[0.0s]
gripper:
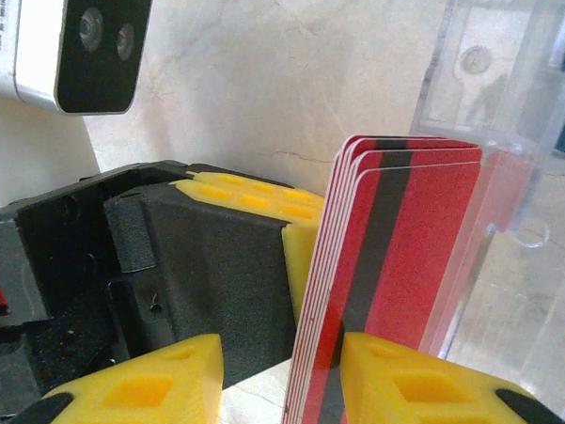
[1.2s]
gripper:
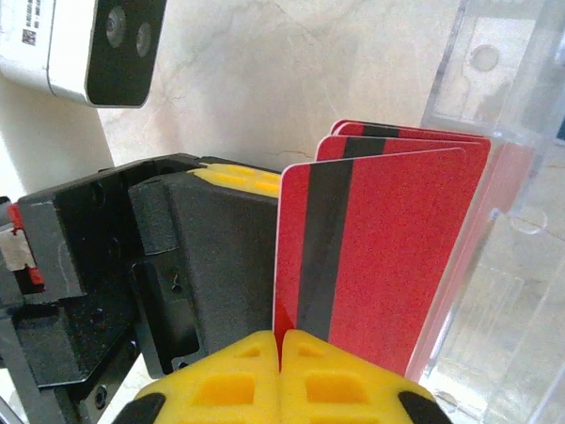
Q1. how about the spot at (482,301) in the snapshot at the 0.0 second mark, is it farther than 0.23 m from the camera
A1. No.

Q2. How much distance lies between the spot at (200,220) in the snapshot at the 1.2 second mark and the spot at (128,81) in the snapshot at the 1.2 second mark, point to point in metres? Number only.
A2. 0.047

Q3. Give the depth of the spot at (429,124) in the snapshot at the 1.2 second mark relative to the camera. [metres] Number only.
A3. 0.121

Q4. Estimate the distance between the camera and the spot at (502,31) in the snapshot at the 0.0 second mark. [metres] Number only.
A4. 0.098

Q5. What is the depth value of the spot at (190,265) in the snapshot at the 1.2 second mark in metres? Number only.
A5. 0.100

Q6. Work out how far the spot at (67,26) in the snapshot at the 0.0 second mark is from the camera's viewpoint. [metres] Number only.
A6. 0.079

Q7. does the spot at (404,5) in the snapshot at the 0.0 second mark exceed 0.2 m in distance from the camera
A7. No.

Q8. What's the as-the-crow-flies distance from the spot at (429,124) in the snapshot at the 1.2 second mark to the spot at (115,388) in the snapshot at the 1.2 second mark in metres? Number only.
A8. 0.124

